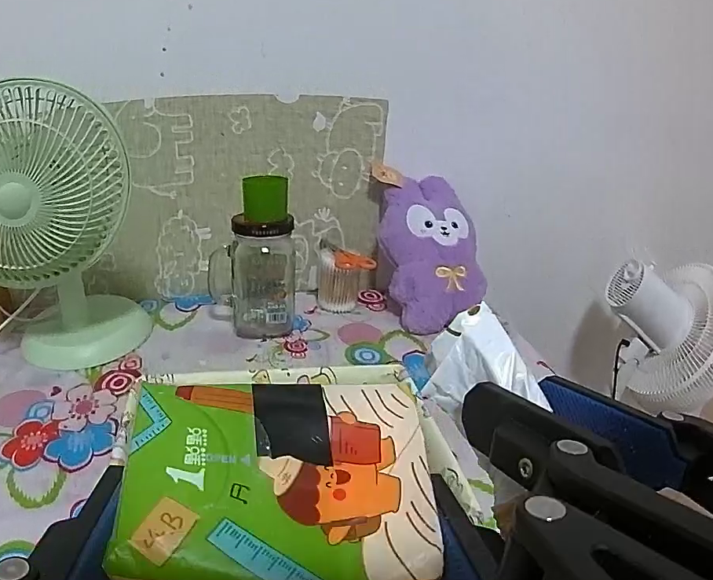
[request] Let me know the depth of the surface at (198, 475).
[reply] 9.4 centimetres
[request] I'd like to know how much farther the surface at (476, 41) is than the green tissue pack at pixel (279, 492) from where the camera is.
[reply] 54.3 centimetres
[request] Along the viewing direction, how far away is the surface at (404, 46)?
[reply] 61.9 centimetres
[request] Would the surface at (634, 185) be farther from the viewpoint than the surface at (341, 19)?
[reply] yes
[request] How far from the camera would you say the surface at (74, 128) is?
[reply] 35.8 centimetres
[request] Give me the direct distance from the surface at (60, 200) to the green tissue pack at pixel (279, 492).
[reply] 38.8 centimetres
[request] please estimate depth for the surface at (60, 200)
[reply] 36.8 centimetres
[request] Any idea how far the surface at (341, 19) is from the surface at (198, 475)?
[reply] 63.6 centimetres
